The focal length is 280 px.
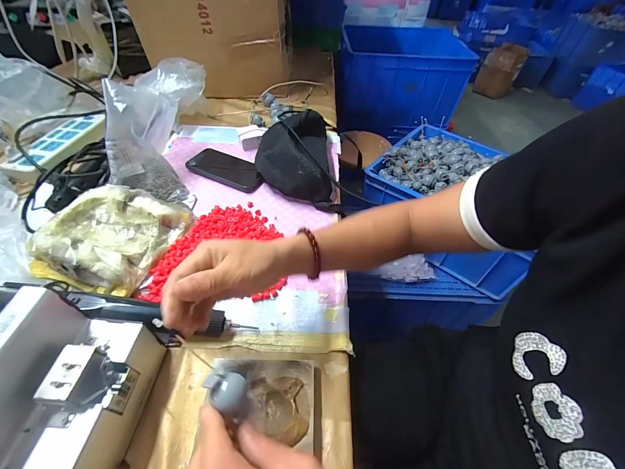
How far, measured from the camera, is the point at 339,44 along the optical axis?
4.823 ft

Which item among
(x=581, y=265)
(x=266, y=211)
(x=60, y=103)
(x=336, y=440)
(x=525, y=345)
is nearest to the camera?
(x=581, y=265)

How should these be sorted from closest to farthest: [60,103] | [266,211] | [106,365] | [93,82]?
[106,365], [266,211], [60,103], [93,82]

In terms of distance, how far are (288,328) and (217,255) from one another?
0.562 ft

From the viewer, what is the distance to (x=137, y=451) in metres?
0.284

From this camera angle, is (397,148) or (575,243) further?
(397,148)

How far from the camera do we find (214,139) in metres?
0.722

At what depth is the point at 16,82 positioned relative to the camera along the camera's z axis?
2.483 ft

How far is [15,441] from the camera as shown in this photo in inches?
8.92

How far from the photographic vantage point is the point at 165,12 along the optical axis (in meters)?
0.813

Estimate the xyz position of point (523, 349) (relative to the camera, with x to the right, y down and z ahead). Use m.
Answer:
(0.162, 0.088, 0.214)

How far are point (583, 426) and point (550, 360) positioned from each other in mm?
39

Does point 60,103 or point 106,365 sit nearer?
point 106,365

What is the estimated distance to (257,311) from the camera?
38.7 centimetres

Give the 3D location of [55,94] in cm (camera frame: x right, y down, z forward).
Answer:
(-69.9, -38.1, 75.8)

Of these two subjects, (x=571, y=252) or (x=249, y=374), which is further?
(x=249, y=374)

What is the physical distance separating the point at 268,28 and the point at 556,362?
38.58 inches

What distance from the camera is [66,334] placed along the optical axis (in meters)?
0.275

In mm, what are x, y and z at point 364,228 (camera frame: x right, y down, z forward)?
(62, -7, 330)

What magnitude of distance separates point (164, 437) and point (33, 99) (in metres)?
1.000

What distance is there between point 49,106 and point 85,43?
0.415 m

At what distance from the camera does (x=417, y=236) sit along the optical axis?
34.5 centimetres

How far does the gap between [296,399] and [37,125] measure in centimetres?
91.0
